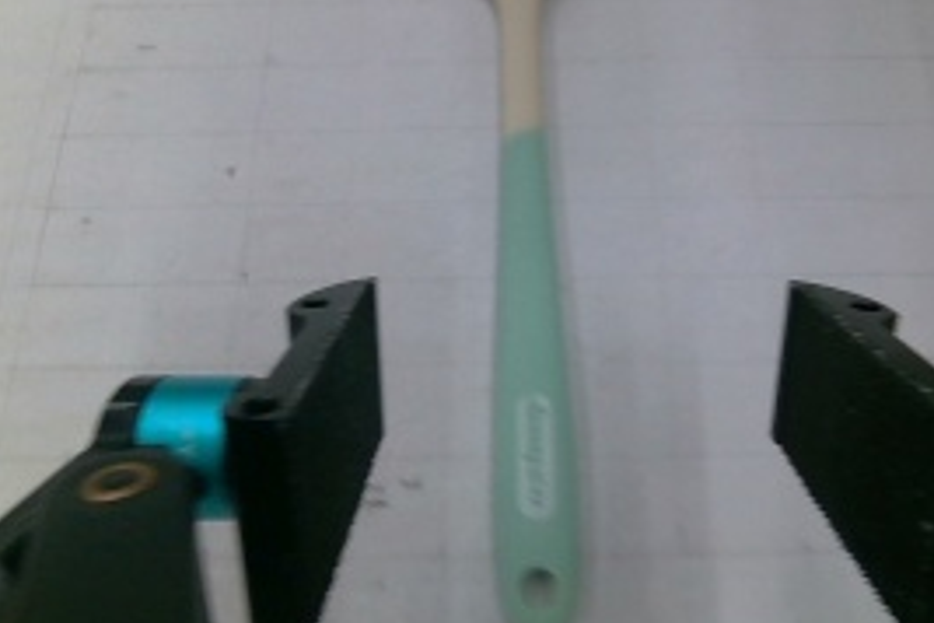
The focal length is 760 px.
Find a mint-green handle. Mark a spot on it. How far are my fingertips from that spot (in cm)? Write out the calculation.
Where the fingertips would meet: pixel (572, 350), depth ~ 11.4 cm
Mint-green handle: pixel (536, 463), depth ~ 15.4 cm
Forward = object depth - fingertip depth = 15.4 - 11.4 = 4.0 cm
Right of the fingertips ~ -0.4 cm
Down from the fingertips ~ 2.6 cm
Distance = sqrt(forward**2 + right**2 + down**2) = sqrt(4.0**2 + (-0.4)**2 + 2.6**2) = 4.8 cm
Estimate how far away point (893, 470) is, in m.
0.083
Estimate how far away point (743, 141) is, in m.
0.182
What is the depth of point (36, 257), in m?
0.174
